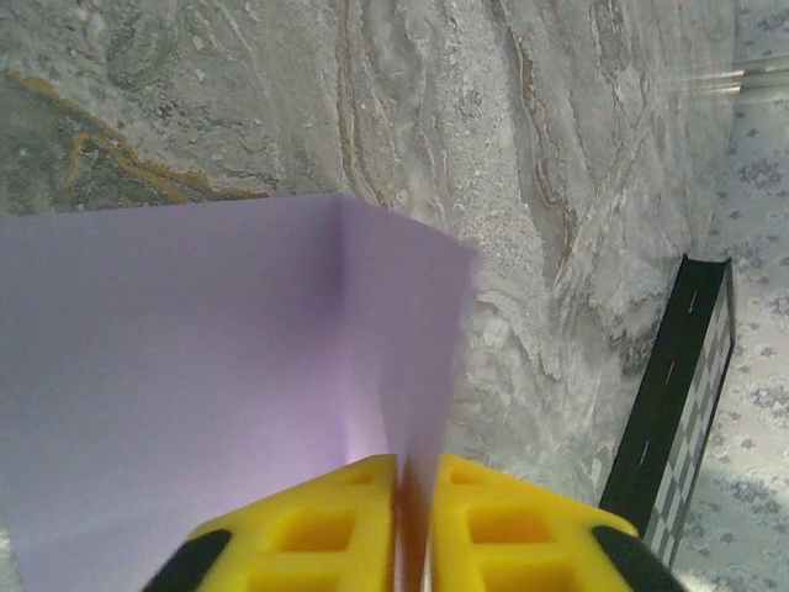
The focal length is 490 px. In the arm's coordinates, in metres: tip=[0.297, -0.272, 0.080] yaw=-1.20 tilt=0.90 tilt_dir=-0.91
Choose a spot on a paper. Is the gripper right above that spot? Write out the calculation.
Paper: at (184, 358)
Where the gripper would land: (237, 395)
Offset right in the image ~ -0.013 m
Offset up in the image ~ 0.014 m
Image right, in the arm's axes = (cos(yaw), sin(yaw)) = (cos(-1.20), sin(-1.20)) = (0.362, -0.932)
Image up, in the arm's axes = (-sin(yaw), cos(yaw)) = (0.932, 0.362)
Move = offset right * image right + offset up * image up = -0.013 * (0.362, -0.932) + 0.014 * (0.932, 0.362) = (0.008, 0.017) m
Goal = tip + move = (0.297, -0.272) + (0.008, 0.017) = (0.305, -0.255) m
Length of the move = sqrt(0.008**2 + 0.017**2) = 0.019 m
Lined up (within 0.02 m)? 0.019 < 0.02, so yes
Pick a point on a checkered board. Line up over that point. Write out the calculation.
Checkered board: at (671, 407)
Where the gripper would land: (237, 395)
Offset right in the image ~ 0.399 m
Offset up in the image ~ -0.140 m
Image right, in the arm's axes = (cos(yaw), sin(yaw)) = (cos(-1.20), sin(-1.20)) = (0.362, -0.932)
Image up, in the arm's axes = (-sin(yaw), cos(yaw)) = (0.932, 0.362)
Move = offset right * image right + offset up * image up = 0.399 * (0.362, -0.932) + (-0.140) * (0.932, 0.362) = (0.014, -0.423) m
Goal = tip + move = (0.297, -0.272) + (0.014, -0.423) = (0.311, -0.695) m
Length of the move = sqrt(0.014**2 + (-0.423)**2) = 0.423 m
Lined up before moving (within 0.02 m)? 0.423 >= 0.02, so no
